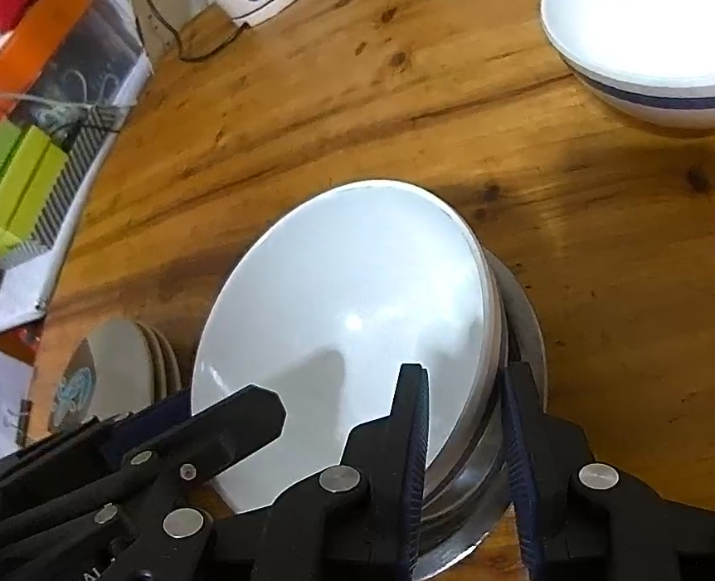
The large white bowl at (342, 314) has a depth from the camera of 7 in.
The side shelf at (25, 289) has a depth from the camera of 24 in.
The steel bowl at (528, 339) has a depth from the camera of 5 in.
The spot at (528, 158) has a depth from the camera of 8 in.
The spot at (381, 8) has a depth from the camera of 14 in.
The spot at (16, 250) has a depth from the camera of 25 in.
